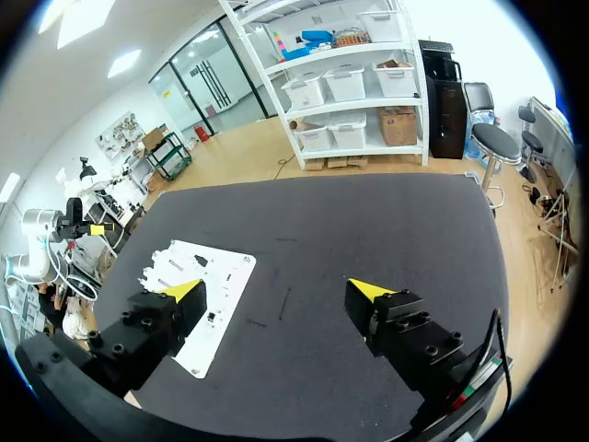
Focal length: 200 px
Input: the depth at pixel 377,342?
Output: Approx. 2.5 inches.
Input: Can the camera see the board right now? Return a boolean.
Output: True
